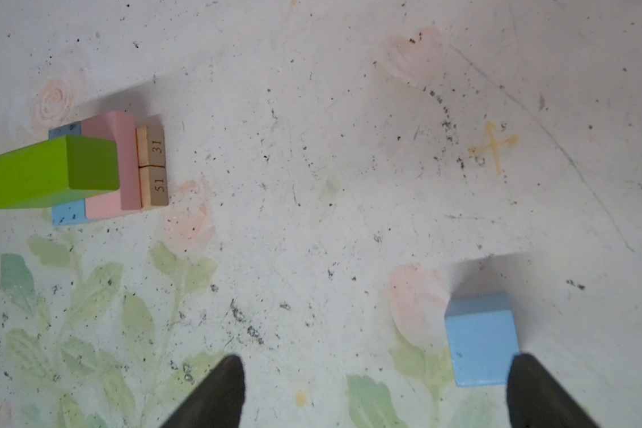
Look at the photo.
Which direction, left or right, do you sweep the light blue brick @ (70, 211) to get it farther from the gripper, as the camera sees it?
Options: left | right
left
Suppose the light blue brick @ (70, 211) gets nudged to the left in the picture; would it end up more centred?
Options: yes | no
no
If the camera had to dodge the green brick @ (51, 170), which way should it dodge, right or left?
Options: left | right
right
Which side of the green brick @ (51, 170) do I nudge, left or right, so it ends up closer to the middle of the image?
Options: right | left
left
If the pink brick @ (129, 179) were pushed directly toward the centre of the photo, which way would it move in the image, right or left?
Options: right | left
right
